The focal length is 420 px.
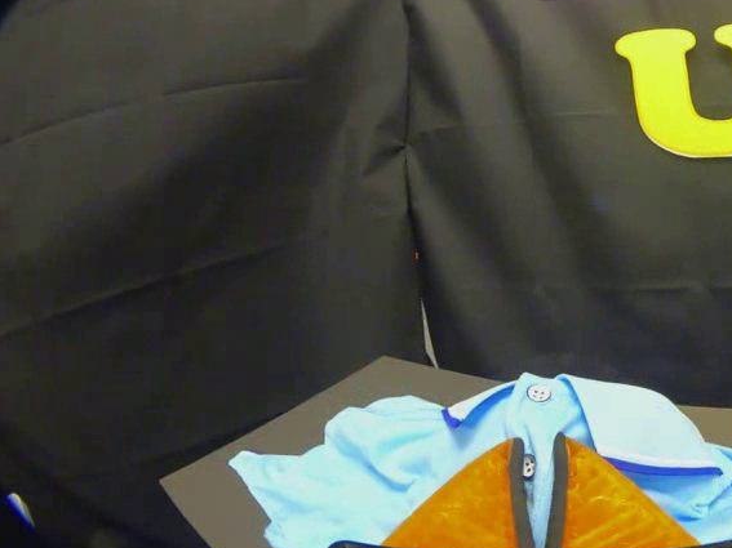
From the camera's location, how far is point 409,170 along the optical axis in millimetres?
891

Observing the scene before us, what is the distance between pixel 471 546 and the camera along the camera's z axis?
0.245 feet

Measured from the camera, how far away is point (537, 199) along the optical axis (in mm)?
774

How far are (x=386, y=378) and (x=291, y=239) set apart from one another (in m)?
0.46

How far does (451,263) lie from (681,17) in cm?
76.7

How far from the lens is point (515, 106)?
755 mm

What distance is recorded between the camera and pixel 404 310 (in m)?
0.93

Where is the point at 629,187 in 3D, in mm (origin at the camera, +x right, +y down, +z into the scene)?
(476, -193, 658)

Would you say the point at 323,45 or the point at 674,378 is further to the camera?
the point at 323,45

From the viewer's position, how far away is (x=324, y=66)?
0.79 m

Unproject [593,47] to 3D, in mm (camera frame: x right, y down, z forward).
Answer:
(394, -532, 637)

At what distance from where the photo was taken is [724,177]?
1.702 feet

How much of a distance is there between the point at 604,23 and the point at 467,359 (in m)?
0.91

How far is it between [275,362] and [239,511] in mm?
567

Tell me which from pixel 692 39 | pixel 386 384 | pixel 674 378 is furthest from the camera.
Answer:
pixel 674 378

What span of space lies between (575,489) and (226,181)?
29.99 inches

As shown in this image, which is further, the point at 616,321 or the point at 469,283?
the point at 469,283

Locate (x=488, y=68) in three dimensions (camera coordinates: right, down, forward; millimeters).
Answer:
(214, -495, 766)

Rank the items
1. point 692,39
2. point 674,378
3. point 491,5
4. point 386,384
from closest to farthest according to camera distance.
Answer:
point 386,384 → point 692,39 → point 674,378 → point 491,5

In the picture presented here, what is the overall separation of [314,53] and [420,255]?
1.840ft

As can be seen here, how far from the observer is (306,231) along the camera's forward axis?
0.82m

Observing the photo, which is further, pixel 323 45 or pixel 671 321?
pixel 323 45

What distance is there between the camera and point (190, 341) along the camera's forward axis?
0.73m
